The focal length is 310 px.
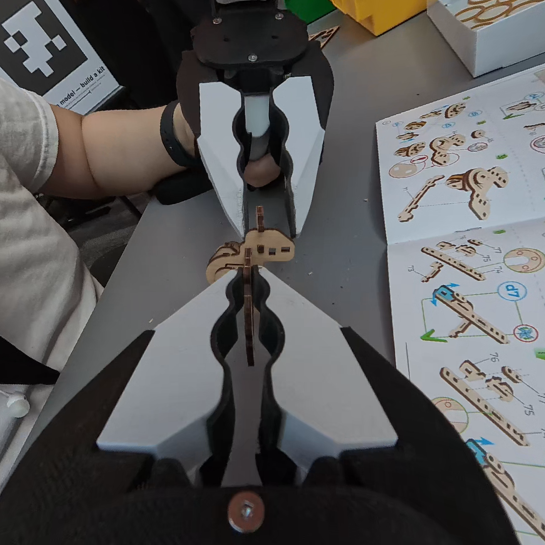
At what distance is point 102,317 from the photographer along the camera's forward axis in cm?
27.7

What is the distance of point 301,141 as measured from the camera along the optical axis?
17.9 cm

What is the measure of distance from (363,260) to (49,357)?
0.27 metres

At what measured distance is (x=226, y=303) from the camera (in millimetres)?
106

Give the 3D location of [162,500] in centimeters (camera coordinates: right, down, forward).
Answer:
(-1.8, 3.8, 4.7)

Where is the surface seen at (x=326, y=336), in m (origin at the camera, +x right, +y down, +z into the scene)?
(0.016, 0.020, 0.092)

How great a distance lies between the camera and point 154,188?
0.38 m

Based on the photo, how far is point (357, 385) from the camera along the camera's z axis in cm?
7.6

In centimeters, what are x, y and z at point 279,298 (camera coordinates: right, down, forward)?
(0.2, 1.0, 10.8)

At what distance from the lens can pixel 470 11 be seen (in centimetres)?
35.2

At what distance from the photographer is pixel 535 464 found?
0.11m

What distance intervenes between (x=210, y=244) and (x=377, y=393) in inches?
9.00

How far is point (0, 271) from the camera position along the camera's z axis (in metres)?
0.23

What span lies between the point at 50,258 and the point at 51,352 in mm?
87

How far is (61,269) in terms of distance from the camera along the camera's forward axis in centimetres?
28.5
